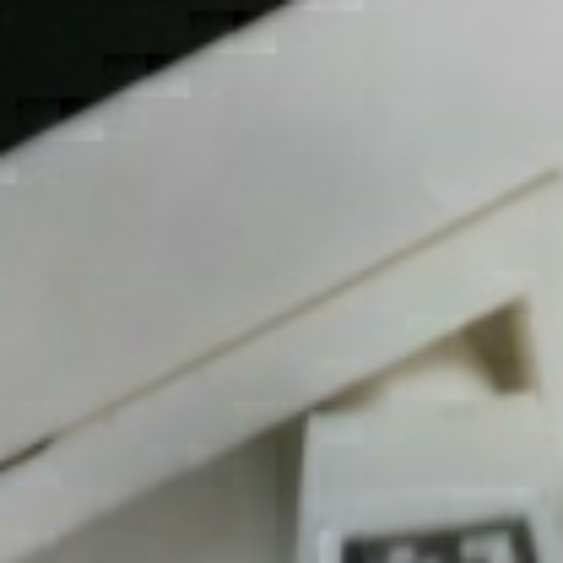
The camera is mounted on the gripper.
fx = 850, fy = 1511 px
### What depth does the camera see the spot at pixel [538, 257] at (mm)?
Around 108 millimetres.

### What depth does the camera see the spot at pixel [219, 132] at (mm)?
Around 110 millimetres.

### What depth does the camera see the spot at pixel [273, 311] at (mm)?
Around 112 millimetres.

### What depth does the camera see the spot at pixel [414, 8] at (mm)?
Around 106 millimetres.

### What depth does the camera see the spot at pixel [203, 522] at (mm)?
Around 144 millimetres.

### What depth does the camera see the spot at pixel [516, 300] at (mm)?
Around 109 millimetres.

